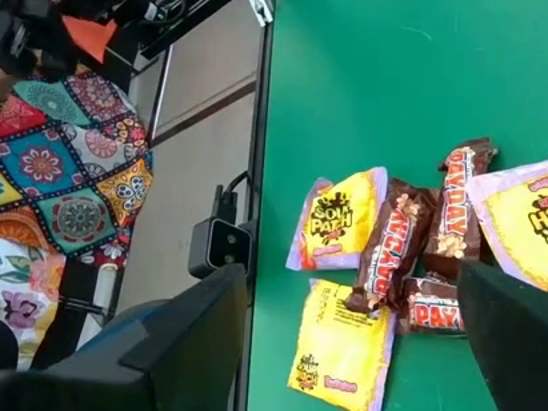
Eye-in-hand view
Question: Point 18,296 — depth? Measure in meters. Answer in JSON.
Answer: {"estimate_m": 1.77}

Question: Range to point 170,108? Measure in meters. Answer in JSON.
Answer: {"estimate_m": 2.51}

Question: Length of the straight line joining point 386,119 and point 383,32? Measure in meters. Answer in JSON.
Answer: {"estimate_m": 0.10}

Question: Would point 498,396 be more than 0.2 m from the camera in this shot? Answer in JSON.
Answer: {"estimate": false}

